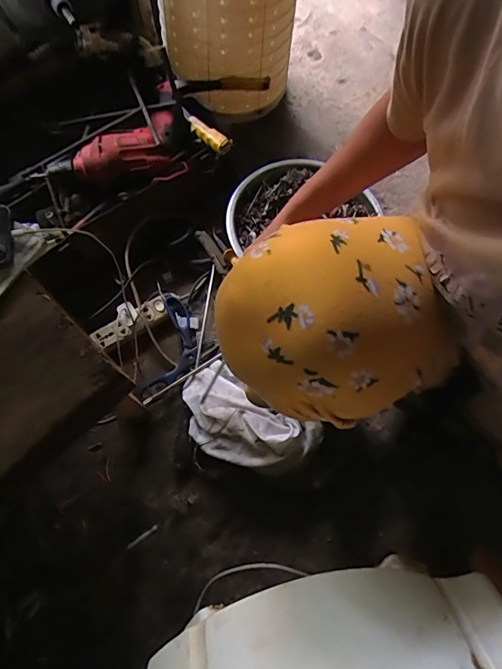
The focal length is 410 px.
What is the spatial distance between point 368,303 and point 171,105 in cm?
69.5

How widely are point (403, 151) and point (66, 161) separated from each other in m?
0.590

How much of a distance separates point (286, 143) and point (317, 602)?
931 mm

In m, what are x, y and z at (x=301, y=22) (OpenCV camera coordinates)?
(0.138, -0.844, 1.124)

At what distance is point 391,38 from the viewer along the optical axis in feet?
3.441

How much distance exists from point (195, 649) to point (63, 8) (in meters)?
0.938

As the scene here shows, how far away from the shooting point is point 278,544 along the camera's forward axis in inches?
26.44

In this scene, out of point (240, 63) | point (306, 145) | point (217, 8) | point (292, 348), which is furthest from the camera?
point (306, 145)

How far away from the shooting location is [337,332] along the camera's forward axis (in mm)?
235

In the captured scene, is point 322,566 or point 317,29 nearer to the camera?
point 322,566

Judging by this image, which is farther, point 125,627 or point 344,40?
point 344,40

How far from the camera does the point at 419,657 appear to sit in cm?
33.3

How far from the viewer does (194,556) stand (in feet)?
2.219

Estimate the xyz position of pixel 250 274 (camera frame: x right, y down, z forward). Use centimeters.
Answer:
(-0.1, -3.6, 25.2)

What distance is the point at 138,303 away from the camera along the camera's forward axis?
2.543 feet

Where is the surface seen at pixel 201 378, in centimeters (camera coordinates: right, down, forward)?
(-8.9, 7.8, 74.3)

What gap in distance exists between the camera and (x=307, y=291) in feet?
0.767

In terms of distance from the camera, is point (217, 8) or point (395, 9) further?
point (395, 9)

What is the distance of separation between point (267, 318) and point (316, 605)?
281 millimetres

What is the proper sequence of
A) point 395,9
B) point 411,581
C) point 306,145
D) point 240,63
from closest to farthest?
point 411,581 → point 240,63 → point 306,145 → point 395,9

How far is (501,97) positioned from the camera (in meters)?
0.202

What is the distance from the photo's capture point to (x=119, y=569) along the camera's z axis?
0.677 meters

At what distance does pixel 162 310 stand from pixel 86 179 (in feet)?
0.877
